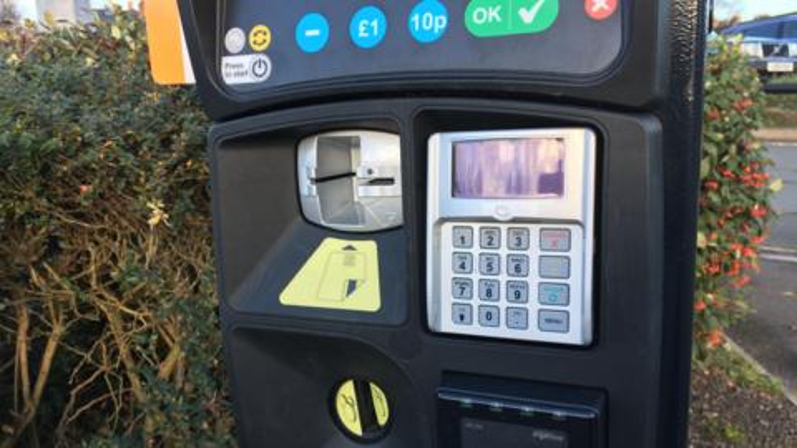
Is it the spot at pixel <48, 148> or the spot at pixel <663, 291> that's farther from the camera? spot at pixel <48, 148>
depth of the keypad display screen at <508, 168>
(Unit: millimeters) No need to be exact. 750
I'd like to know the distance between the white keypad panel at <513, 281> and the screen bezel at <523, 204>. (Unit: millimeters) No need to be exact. 48
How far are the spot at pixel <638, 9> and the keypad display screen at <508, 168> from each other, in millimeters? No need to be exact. 126
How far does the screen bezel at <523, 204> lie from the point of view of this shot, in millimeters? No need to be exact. 745
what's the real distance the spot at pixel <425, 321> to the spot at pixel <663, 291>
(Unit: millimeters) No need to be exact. 151
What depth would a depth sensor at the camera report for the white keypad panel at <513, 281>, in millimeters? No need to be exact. 753
